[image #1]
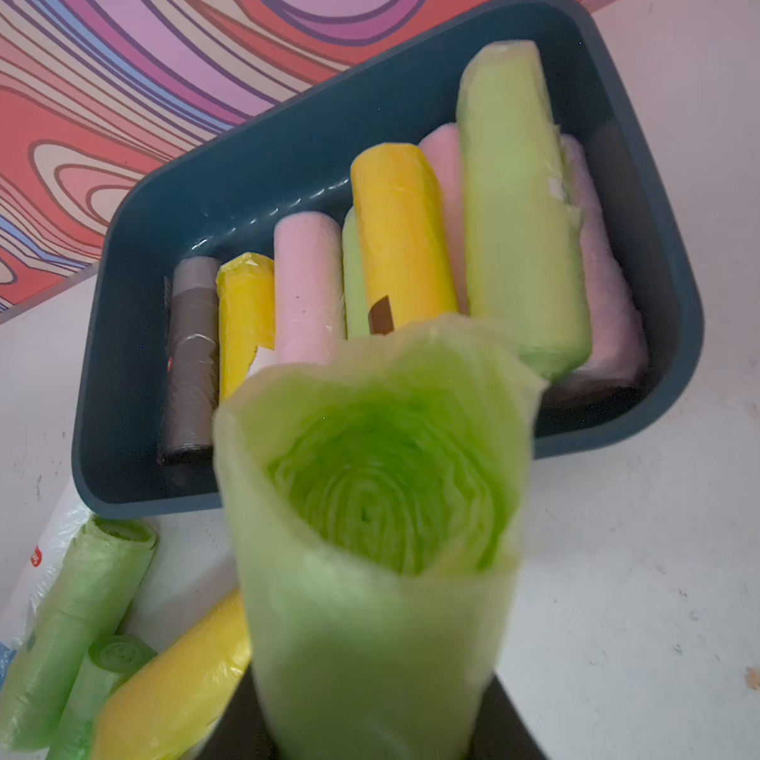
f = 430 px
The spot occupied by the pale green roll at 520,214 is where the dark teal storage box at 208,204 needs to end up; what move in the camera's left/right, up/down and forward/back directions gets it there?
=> right 199 millimetres, down 71 millimetres and back 174 millimetres
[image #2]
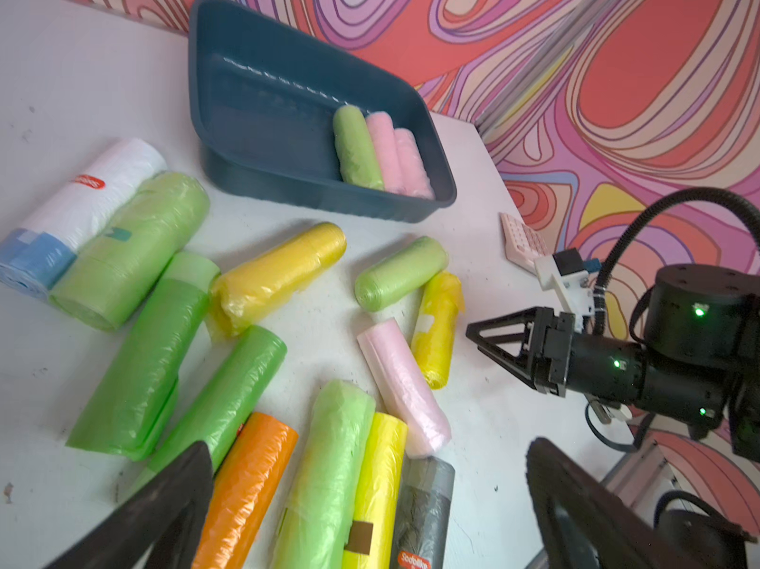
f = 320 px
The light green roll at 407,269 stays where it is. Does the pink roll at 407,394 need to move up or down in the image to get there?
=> up
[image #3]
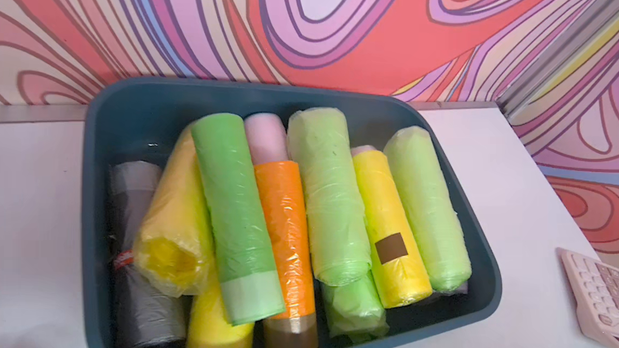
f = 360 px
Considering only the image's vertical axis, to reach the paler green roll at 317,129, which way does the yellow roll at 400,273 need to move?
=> up
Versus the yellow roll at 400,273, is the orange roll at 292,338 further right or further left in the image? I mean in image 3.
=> left
